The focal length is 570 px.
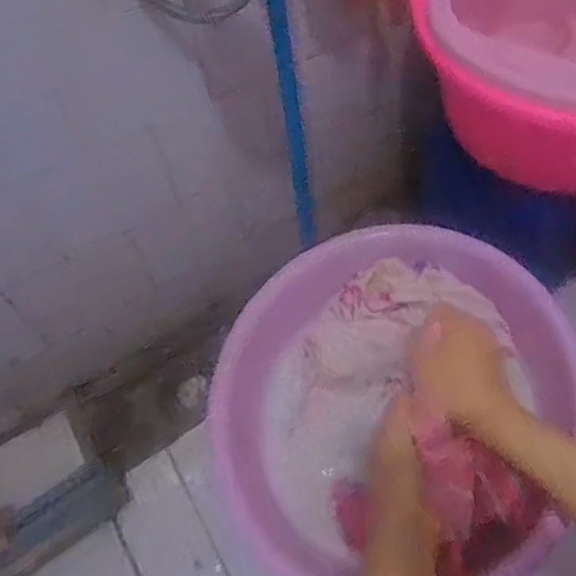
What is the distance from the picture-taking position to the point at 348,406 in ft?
2.08

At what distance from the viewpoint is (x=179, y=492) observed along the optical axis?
101.4cm

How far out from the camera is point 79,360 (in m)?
1.04

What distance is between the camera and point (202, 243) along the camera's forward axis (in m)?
0.97

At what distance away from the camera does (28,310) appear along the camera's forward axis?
91.5 cm

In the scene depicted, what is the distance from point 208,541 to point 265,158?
0.57 meters

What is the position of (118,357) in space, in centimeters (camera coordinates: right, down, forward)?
(-26.0, 9.8, 106.8)

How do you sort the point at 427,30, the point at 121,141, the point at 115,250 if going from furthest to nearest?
1. the point at 115,250
2. the point at 121,141
3. the point at 427,30

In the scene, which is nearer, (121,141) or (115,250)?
(121,141)

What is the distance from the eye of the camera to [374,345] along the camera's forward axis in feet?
2.00

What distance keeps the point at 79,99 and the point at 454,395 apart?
53.2 centimetres

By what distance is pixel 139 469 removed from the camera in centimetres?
103.6

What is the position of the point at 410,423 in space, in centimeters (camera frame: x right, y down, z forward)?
(10.4, 10.5, 47.9)

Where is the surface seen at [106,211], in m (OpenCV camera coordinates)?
(-0.239, -0.118, 0.863)

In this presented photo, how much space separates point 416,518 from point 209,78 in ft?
1.81

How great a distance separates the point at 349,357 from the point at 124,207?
0.43m

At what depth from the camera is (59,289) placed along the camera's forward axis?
0.93m

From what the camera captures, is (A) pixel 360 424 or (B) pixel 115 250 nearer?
(A) pixel 360 424

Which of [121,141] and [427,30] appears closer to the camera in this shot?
[427,30]

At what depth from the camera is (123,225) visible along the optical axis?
896 millimetres

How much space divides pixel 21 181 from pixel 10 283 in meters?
0.17

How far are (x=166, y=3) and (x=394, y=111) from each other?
436 mm

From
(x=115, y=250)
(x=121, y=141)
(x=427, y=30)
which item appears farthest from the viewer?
(x=115, y=250)
